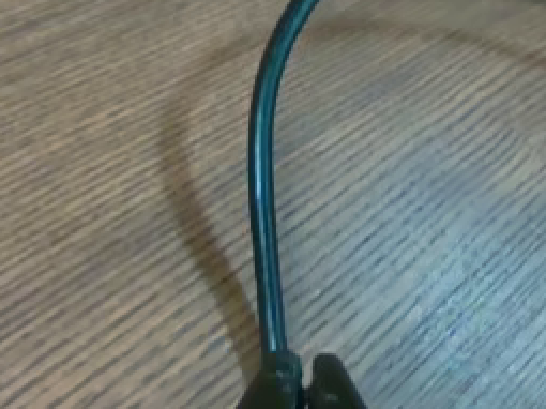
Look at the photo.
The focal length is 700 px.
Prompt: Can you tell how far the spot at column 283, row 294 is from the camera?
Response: 16.1 centimeters

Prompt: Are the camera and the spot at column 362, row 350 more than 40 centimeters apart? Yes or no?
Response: no

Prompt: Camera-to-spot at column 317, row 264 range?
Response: 16.7 centimeters

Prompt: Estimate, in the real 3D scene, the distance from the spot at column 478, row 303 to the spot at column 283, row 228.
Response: 5.4 centimeters

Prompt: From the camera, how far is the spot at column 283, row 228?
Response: 16.8 centimeters

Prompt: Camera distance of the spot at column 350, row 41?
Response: 20.0 centimeters

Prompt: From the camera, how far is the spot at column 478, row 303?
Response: 17.6 centimeters

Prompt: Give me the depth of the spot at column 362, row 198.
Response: 17.9 centimeters

